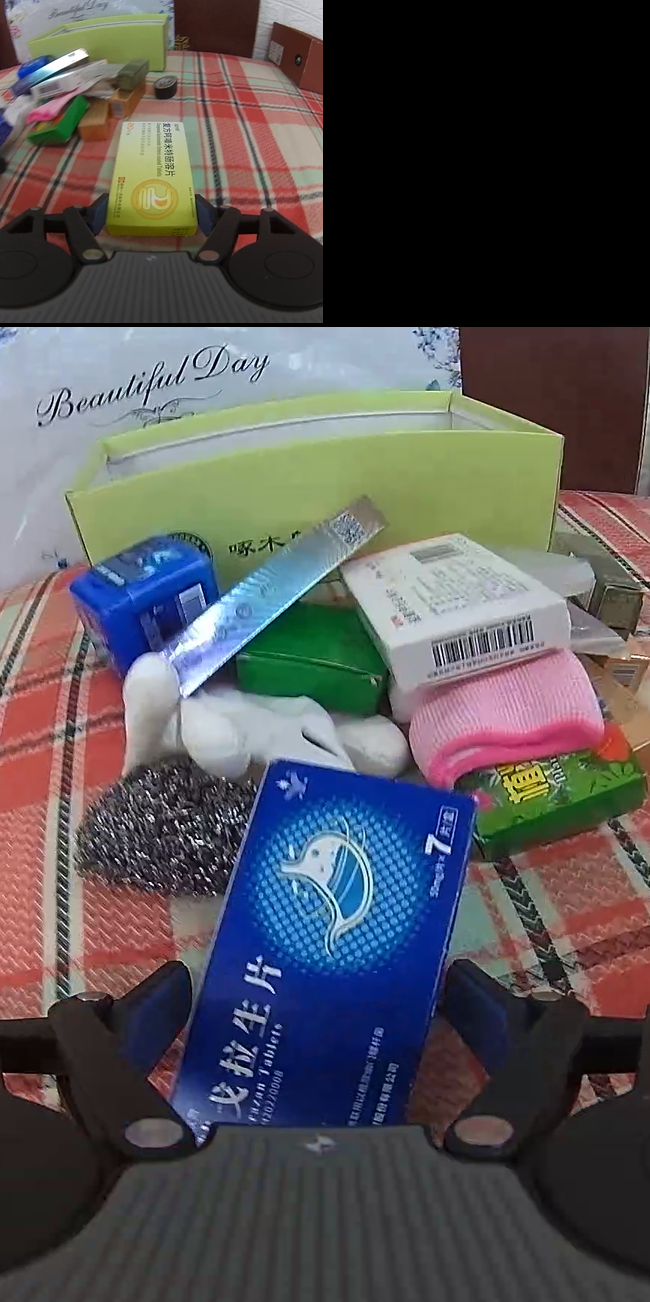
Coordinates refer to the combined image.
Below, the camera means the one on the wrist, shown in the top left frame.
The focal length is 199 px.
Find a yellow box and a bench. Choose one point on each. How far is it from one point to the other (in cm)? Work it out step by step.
Yellow box: at (152, 179), depth ≈ 14.3 cm
Bench: at (256, 136), depth ≈ 22.2 cm
Offset in the image plane ≈ 13.6 cm
Depth offset = 22.2 − 14.3 = 7.9 cm
Distance = √(offset in the image plane² + depth offset²) = √(13.6² + 7.9²) = 15.7 cm
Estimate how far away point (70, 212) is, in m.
0.09
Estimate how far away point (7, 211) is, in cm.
15.3
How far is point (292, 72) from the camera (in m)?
0.32
